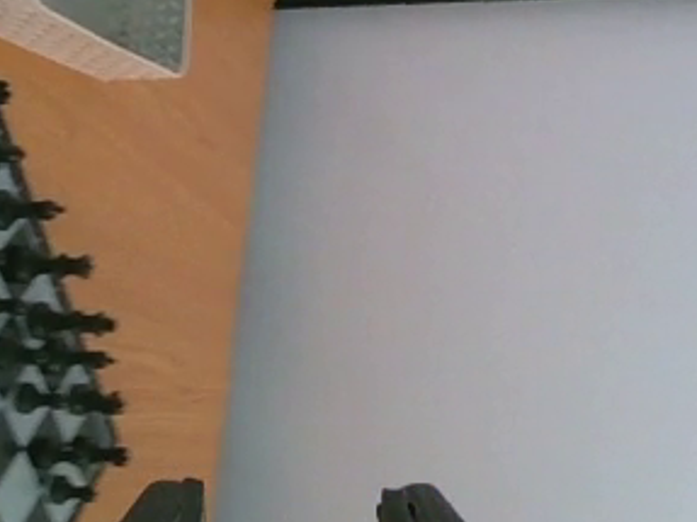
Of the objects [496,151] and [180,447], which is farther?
[496,151]

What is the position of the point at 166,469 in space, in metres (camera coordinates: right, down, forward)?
(-0.129, 0.147, 0.675)

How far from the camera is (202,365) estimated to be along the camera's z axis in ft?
2.413

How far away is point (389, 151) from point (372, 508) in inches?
12.54

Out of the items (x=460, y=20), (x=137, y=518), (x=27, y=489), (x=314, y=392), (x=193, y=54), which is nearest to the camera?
(x=137, y=518)

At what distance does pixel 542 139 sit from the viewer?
2.822ft

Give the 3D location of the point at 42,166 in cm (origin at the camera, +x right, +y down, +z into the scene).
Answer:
(-16.6, -5.1, 50.3)

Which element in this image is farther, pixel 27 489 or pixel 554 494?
pixel 554 494

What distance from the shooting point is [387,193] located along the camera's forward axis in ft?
2.888

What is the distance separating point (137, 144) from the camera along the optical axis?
24.15 inches

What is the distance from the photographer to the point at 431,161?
0.879m

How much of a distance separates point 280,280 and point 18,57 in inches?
17.15

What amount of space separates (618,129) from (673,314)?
6.59 inches

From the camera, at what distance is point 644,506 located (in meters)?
0.773

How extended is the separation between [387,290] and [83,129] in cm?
38.0

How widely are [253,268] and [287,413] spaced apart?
0.455 feet

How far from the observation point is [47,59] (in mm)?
504

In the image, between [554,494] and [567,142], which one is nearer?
[554,494]

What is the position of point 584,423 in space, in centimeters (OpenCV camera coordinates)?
(19.0, 13.1, 79.6)

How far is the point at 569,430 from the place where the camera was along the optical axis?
31.43 inches

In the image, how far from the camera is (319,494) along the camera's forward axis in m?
0.828

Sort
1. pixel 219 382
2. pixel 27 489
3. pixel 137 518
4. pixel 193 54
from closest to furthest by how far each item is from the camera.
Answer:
pixel 137 518 → pixel 27 489 → pixel 193 54 → pixel 219 382

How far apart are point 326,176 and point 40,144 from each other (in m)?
0.424
